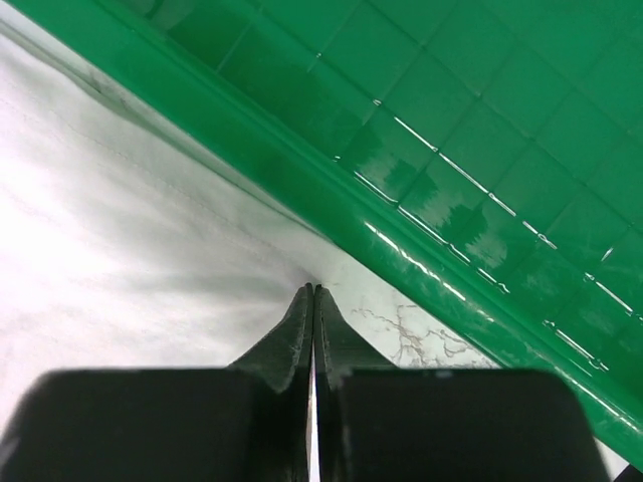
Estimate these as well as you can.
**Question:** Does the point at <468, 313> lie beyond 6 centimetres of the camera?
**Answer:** Yes

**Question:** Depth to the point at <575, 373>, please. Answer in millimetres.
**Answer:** Looking through the camera, the point at <575, 373> is about 137 millimetres away.

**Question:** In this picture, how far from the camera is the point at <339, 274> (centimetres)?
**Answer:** Seen from the camera, the point at <339, 274> lies at a depth of 15.6 centimetres.

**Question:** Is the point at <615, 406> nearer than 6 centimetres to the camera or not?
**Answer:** No

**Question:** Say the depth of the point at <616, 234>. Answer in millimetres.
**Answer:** Relative to the camera, the point at <616, 234> sits at a depth of 156 millimetres.

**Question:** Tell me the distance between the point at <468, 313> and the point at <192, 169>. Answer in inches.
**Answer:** Measured in 3D, the distance from the point at <468, 313> to the point at <192, 169> is 4.3 inches.

